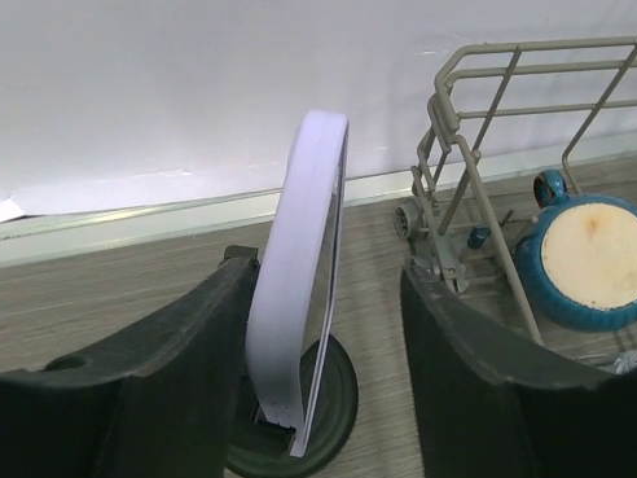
How do the surface at (339, 99) and the surface at (479, 182) compare, which is closer to the camera?
Answer: The surface at (479, 182) is closer.
How far is the surface at (394, 380) from me, looking through this camera? I need it in cm. Roughly is fine.
Answer: Its depth is about 37 cm.
Range to the surface at (479, 330)? I need it in cm. Roughly is fine.
Answer: The camera is 9 cm from the surface at (479, 330).
Can you tell me which is farther away, the surface at (53, 356) or the surface at (409, 333)?
Answer: I think the surface at (53, 356).
Less than 60 cm between the lens and the surface at (545, 137)? Return a boolean.
Answer: True
